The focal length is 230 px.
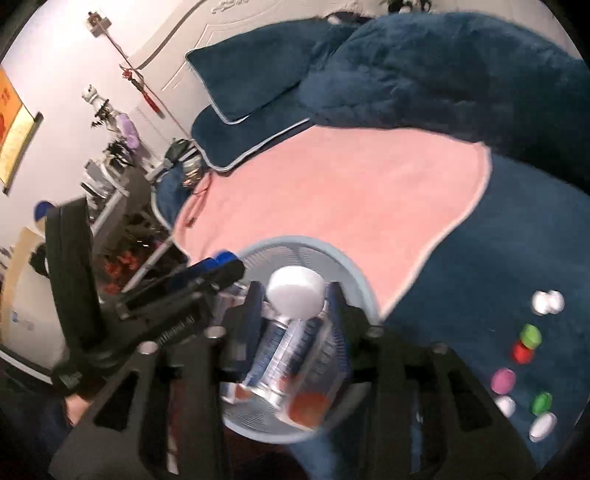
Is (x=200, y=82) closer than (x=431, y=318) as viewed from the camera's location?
No

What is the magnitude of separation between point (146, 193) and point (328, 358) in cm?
84.5

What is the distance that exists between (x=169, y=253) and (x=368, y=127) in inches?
28.42

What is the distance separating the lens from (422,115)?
383 mm

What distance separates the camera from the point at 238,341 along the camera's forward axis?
7.8 cm

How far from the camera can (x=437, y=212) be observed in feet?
0.946

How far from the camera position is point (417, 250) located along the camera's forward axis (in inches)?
10.73

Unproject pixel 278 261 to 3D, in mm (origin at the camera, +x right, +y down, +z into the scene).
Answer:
(-20, 30, 303)

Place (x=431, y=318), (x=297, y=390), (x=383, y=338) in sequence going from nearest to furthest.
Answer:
(x=383, y=338) → (x=297, y=390) → (x=431, y=318)

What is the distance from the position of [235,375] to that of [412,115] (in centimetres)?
53.9

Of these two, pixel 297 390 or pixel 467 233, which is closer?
pixel 297 390

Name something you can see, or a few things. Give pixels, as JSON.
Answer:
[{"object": "blue blanket", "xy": [517, 257]}]

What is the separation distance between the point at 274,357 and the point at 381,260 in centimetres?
19.5

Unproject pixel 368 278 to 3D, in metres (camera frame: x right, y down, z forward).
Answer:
(0.097, 0.051, 0.283)

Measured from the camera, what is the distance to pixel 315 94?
0.524m

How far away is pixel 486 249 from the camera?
22.7 cm

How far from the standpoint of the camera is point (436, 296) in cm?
23.2

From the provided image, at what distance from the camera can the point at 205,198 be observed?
0.523 metres
